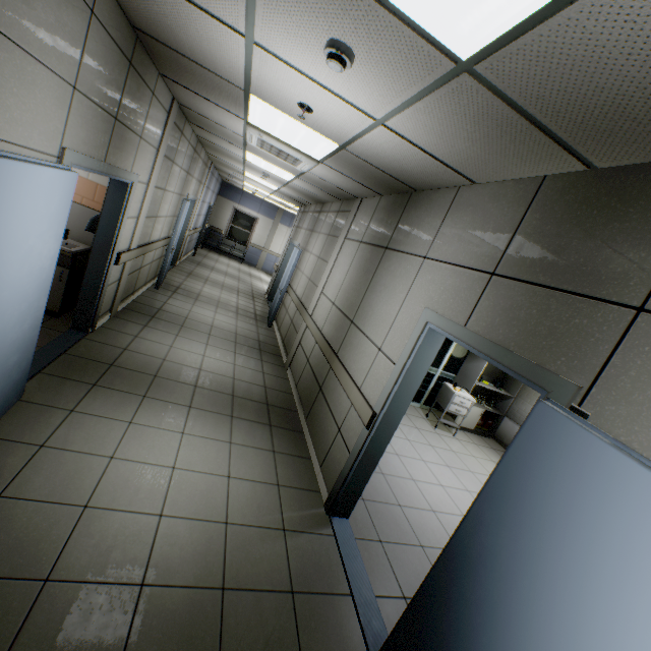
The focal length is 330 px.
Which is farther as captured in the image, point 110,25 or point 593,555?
point 110,25

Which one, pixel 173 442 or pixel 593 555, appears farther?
pixel 173 442

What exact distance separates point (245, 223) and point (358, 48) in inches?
624

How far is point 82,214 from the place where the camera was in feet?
15.0

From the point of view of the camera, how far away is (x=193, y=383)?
14.2 ft

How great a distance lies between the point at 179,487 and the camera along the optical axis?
275 cm

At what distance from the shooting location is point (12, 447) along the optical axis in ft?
8.11

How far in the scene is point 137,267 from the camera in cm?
571

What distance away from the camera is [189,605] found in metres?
2.00

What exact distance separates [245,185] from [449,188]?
1112cm

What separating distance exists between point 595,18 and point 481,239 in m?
1.52

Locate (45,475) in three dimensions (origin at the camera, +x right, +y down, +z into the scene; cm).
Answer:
(-204, 109, 237)

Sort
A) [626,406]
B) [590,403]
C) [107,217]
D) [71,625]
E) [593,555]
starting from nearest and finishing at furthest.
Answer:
[593,555], [626,406], [590,403], [71,625], [107,217]

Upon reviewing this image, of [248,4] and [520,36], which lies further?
[248,4]

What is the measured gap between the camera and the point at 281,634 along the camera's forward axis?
81.2 inches

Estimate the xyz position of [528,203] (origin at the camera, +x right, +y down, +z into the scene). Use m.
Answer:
(1.37, -0.82, 2.20)

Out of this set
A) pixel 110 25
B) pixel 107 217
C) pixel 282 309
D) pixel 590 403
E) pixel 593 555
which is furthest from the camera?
pixel 282 309

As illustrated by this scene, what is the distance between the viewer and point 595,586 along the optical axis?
115 centimetres

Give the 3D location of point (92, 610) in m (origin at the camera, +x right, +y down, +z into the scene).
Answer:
(-1.28, 1.57, 1.79)

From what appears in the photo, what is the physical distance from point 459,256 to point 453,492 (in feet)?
11.4

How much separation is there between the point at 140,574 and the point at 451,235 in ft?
11.0

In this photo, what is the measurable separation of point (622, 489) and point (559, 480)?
0.22m

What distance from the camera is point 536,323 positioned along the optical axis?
186cm
